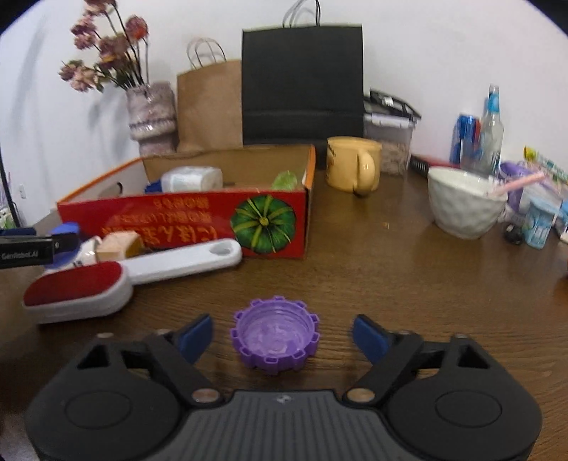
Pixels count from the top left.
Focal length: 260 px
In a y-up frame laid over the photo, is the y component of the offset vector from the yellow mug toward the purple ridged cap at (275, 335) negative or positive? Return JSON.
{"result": "negative"}
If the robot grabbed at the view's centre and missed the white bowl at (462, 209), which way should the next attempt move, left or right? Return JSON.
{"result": "right"}
